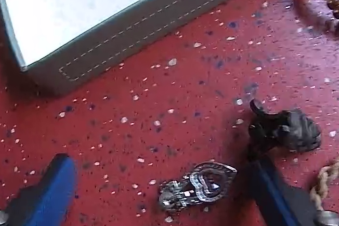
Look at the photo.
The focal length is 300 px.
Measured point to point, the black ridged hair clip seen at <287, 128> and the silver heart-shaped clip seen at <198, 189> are 4.5 centimeters apart.
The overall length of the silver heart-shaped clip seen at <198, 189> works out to 3.6 centimeters.
